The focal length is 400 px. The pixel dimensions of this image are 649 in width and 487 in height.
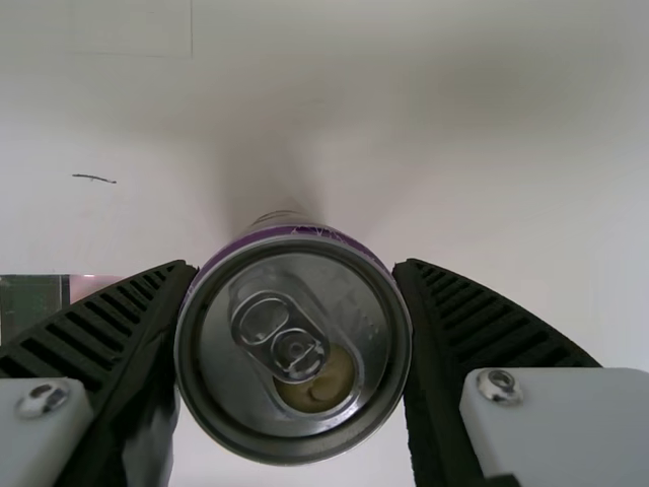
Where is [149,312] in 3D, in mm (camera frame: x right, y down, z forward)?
(-42, 18, 95)

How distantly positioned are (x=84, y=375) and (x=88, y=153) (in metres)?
0.174

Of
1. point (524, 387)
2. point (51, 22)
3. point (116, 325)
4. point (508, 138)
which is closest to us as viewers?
point (524, 387)

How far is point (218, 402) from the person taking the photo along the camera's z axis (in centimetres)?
9.6

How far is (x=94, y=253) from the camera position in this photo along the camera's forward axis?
0.219 metres

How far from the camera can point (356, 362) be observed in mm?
97

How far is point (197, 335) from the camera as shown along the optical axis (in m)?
0.095

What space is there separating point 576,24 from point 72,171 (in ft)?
0.996

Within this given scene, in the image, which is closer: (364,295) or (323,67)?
(364,295)

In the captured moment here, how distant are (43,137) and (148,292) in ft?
0.530

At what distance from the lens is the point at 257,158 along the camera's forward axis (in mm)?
223

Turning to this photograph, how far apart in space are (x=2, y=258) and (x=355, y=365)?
217mm

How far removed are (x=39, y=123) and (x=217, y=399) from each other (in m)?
0.194

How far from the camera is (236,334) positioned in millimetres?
93

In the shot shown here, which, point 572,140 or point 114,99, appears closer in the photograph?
point 114,99

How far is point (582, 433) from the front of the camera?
0.196 feet

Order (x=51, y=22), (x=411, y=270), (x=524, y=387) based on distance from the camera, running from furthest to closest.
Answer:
(x=51, y=22), (x=411, y=270), (x=524, y=387)

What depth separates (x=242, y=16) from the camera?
0.212 m

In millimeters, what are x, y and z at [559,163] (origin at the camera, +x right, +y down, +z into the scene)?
(148, -46, 247)

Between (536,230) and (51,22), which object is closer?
(51,22)

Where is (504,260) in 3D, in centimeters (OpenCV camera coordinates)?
(11.4, 1.5, 25.1)

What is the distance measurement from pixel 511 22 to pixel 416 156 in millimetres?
97

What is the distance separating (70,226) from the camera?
21.5cm
